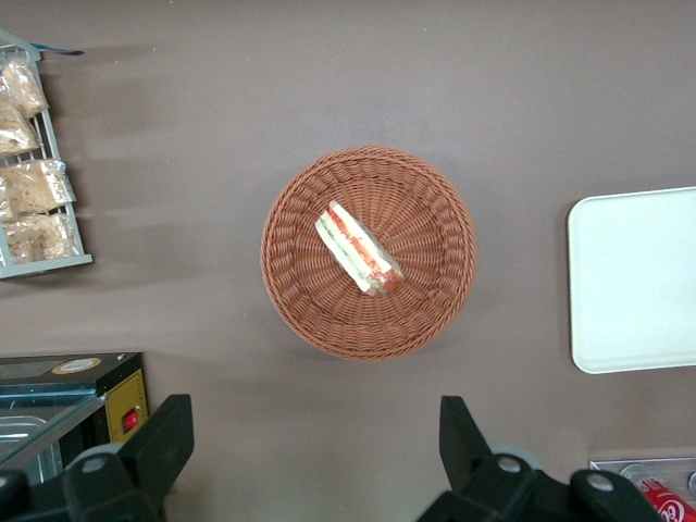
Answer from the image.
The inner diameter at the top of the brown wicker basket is 0.274 m.
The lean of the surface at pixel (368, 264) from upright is 58 degrees.
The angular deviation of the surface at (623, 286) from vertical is 90 degrees.
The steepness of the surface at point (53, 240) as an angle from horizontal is 8 degrees.
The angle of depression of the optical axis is 83 degrees.
